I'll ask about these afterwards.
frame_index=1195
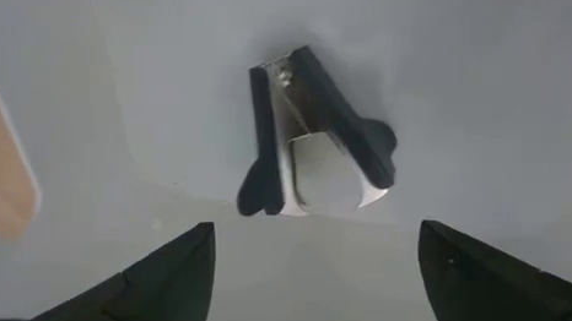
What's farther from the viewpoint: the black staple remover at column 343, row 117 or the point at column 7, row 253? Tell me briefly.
It's the point at column 7, row 253.
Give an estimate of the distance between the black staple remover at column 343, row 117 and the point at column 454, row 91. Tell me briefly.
Estimated: 4.0 cm.
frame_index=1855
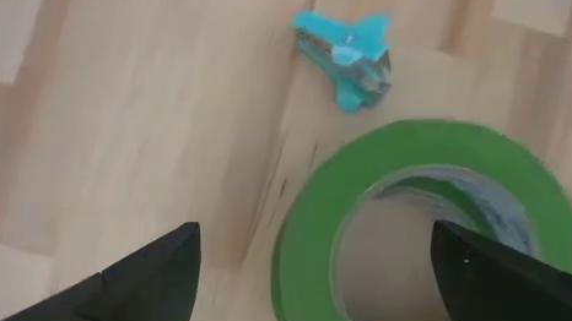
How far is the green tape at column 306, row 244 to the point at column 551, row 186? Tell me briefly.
Approximately 10.3 cm.
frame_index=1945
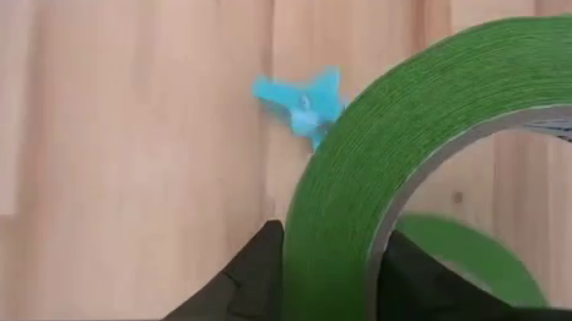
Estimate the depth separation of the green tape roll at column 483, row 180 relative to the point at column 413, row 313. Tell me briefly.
Around 13.2 cm deeper.
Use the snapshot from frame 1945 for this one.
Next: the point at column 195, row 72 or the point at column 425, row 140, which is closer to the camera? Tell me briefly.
I'd say the point at column 425, row 140.
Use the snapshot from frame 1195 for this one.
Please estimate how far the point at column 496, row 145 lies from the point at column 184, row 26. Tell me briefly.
Best guess: 11.7 cm.
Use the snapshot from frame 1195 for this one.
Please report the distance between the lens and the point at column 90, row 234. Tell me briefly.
The depth is 22.0 cm.
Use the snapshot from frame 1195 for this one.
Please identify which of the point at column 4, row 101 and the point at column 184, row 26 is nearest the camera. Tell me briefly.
The closer one is the point at column 184, row 26.
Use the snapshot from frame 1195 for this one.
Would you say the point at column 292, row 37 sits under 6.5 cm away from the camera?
nope
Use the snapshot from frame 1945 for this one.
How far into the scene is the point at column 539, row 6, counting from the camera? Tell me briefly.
That's 20.6 cm.
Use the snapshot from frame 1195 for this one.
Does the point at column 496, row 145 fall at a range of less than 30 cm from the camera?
yep
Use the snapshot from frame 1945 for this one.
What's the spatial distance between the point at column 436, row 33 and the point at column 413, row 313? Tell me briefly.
17.9 cm or so.
